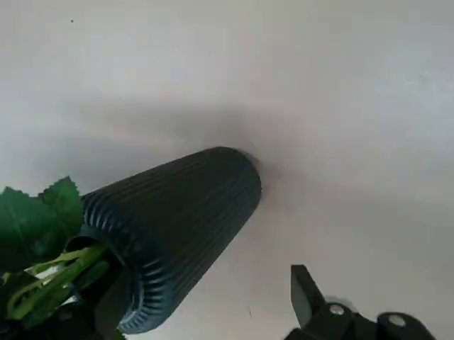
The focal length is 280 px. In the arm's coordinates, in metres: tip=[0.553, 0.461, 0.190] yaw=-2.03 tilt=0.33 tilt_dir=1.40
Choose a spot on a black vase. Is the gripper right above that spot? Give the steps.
Black vase: pixel (167, 219)
Spot straight below the gripper: (269, 187)
Gap right in the image ≈ -0.035 m
Gap up in the image ≈ 0.019 m (measured in the arm's xy plane; from this camera angle, the point appears below the landing spot)
Image right, in the arm's axes = (cos(yaw), sin(yaw)) = (cos(-2.03), sin(-2.03)) = (-0.443, -0.896)
Image up, in the arm's axes = (-sin(yaw), cos(yaw)) = (0.896, -0.443)
Move = gap right × image right + gap up × image up = -0.035 × (-0.443, -0.896) + 0.019 × (0.896, -0.443) = (0.033, 0.023) m
Goal = tip + move = (0.553, 0.461) + (0.033, 0.023) = (0.586, 0.484) m
Length of the move = √(0.033² + 0.023²) = 0.040 m
Lined up (within 0.02 m)? 0.040 ≥ 0.02, so no
